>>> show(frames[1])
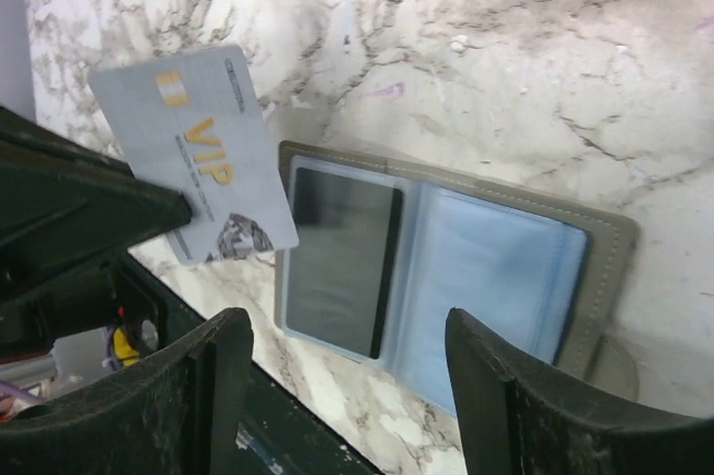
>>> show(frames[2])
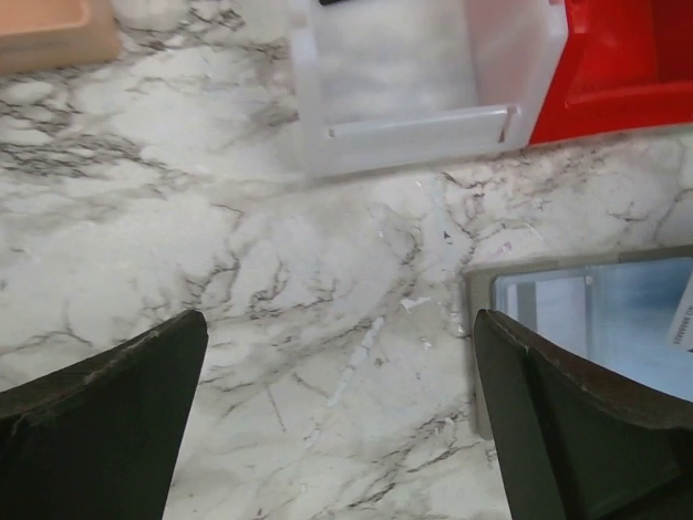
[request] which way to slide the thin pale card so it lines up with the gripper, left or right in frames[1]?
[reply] Right
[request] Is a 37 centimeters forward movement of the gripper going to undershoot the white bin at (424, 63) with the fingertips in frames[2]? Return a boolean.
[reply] False
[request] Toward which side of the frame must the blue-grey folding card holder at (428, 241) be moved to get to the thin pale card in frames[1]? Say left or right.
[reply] Left
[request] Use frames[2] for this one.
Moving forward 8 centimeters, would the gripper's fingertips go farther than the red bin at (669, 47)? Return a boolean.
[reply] False
